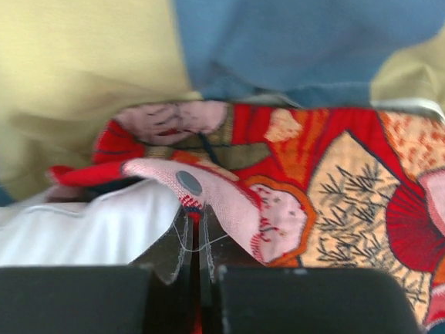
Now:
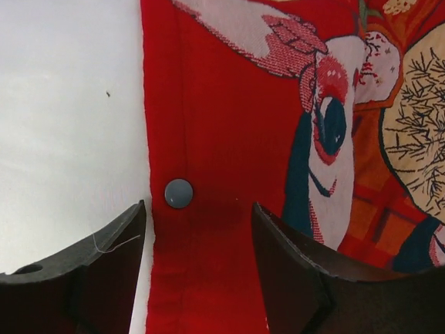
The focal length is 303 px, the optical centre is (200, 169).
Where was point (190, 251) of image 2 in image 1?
out of view
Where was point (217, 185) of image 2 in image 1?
out of view
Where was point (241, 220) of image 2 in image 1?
out of view
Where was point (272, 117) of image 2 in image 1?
out of view
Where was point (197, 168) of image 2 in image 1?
out of view
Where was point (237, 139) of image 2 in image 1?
out of view
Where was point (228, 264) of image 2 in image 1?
out of view
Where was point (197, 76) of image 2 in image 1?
out of view
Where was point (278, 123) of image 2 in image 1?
out of view
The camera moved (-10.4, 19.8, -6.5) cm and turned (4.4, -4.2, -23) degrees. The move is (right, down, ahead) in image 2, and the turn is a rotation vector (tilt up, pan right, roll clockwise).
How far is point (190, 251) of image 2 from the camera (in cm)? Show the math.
Match in image 1: out of view, so can't triangulate
Estimated depth ≈ 16.8 cm
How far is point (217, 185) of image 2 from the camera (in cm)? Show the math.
Match in image 1: out of view, so can't triangulate
Estimated depth ≈ 16.5 cm
